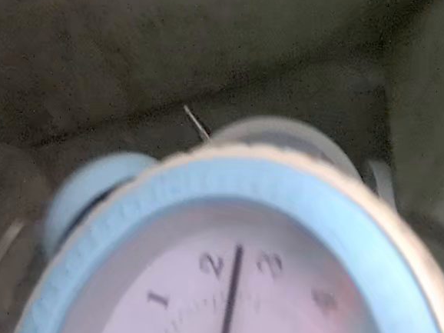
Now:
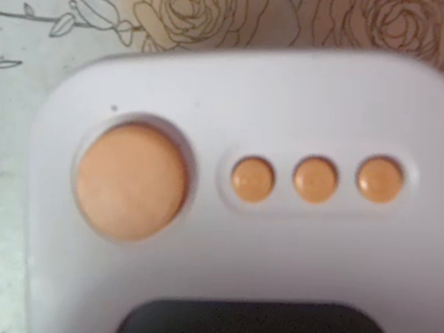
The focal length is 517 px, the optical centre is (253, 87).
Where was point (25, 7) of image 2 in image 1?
out of view
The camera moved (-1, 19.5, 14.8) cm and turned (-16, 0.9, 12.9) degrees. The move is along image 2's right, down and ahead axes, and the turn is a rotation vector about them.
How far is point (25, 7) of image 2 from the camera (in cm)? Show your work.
Match in image 1: out of view, so can't triangulate
Estimated depth ≈ 11.1 cm
